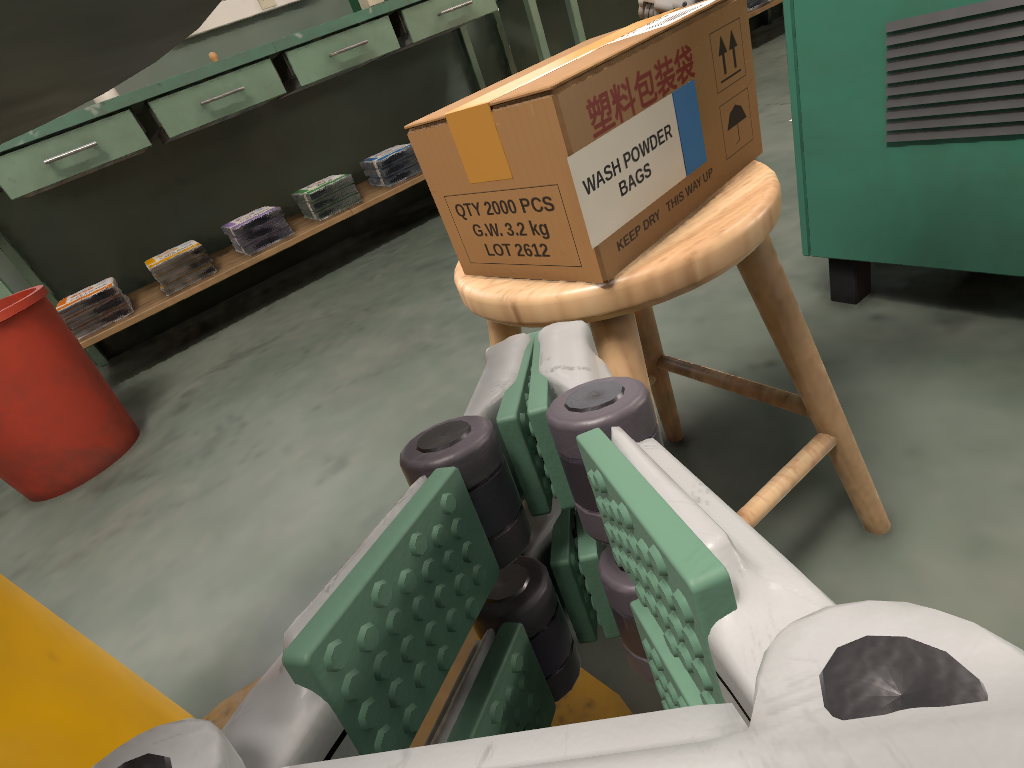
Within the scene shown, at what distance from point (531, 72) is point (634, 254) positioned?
6.71 inches

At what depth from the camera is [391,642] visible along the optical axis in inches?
2.55

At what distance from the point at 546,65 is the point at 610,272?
18.9 centimetres

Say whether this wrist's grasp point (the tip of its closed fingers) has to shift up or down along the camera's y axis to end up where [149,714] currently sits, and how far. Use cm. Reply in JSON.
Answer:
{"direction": "down", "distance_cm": 16.2}

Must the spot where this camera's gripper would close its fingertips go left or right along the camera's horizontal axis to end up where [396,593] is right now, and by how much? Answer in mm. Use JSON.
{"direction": "left", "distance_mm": 26}

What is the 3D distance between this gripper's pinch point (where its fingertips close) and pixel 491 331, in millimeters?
466

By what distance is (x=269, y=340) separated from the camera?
203.7 cm

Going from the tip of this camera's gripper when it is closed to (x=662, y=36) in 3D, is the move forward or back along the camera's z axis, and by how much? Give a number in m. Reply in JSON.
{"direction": "forward", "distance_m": 0.260}

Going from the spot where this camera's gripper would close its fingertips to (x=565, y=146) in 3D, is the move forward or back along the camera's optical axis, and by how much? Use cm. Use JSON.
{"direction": "forward", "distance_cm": 21.8}

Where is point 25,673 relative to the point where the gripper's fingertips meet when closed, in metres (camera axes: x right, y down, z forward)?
(-0.224, 0.110, 0.121)

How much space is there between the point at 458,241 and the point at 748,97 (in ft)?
0.88

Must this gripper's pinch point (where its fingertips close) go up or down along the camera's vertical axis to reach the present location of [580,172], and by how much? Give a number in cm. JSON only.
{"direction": "up", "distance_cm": 14.7}

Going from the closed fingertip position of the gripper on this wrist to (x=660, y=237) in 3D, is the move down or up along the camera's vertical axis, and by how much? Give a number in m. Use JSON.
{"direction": "up", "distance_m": 0.125}

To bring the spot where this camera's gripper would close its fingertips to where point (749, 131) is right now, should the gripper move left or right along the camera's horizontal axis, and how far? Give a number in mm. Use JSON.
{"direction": "right", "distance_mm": 190}

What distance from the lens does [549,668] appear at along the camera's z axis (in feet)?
0.32

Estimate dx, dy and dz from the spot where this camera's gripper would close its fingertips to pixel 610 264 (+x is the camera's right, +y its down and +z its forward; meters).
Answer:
(0.056, -0.098, 0.263)

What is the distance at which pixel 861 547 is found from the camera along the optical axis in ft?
2.16

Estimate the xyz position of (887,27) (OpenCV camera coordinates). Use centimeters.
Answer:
(49.9, -47.3, 75.6)

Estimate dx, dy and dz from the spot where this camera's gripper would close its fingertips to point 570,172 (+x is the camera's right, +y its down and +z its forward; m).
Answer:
(0.024, -0.148, 0.228)

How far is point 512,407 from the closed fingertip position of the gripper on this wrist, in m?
0.04
